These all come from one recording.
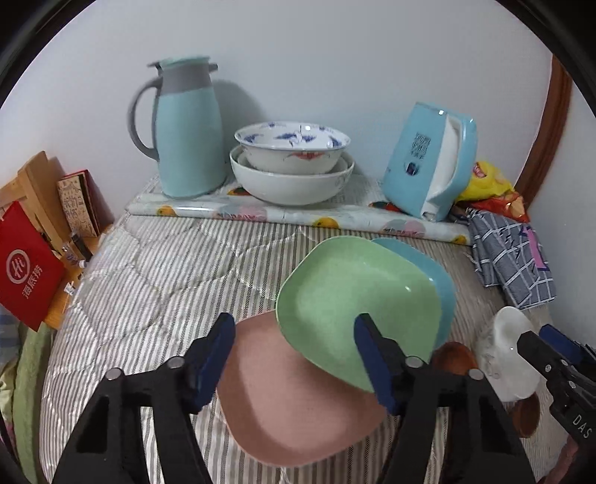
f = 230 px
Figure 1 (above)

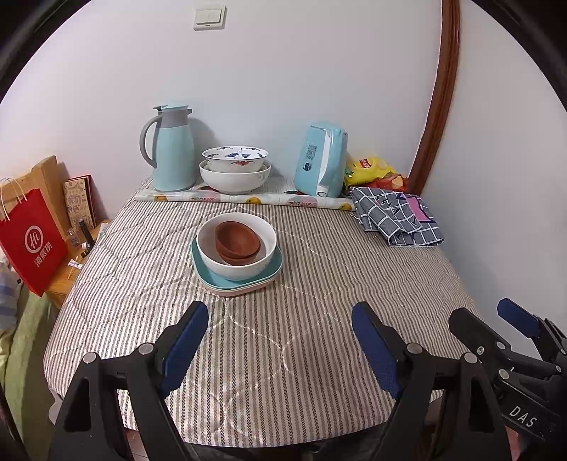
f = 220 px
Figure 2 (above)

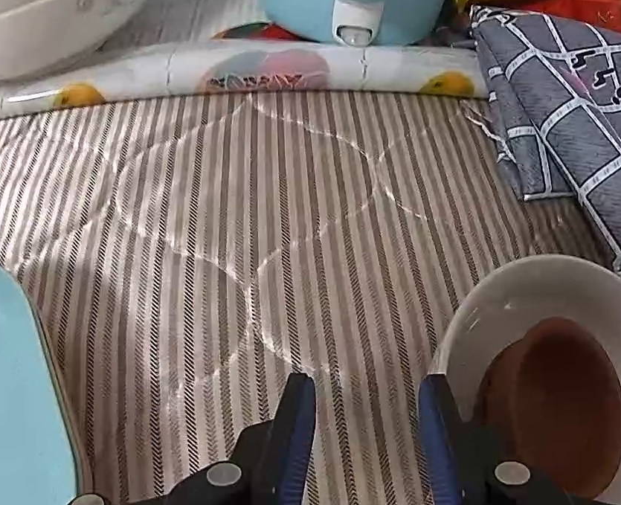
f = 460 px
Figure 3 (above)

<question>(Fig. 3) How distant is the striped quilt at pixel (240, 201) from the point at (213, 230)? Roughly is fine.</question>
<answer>22 mm.</answer>
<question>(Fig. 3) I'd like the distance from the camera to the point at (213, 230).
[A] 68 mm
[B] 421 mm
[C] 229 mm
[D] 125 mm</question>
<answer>C</answer>
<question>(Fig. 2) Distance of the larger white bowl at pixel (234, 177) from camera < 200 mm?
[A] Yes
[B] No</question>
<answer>B</answer>
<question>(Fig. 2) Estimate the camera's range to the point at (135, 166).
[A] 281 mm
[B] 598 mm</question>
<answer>B</answer>
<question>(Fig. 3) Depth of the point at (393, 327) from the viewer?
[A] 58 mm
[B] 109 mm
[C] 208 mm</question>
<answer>C</answer>
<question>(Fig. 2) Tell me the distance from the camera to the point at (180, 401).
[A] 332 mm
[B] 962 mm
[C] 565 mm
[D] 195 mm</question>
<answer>D</answer>
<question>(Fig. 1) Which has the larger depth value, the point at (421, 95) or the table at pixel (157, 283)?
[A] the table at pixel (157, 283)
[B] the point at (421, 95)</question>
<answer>B</answer>
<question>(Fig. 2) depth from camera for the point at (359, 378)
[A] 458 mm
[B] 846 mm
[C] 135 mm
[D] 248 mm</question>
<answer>D</answer>
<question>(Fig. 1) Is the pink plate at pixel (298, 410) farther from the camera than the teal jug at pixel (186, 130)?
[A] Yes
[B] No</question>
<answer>B</answer>
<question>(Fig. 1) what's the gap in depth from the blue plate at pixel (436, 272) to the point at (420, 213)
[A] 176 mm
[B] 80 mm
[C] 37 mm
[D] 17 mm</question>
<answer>B</answer>
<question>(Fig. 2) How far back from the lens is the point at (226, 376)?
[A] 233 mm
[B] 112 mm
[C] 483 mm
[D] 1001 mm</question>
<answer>A</answer>
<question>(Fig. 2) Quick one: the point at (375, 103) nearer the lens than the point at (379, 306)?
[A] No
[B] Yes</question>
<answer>A</answer>
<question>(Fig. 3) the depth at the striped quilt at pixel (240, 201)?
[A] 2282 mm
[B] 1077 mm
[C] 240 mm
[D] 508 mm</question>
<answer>C</answer>
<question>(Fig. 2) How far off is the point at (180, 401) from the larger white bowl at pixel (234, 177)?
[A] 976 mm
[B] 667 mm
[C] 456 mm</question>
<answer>C</answer>
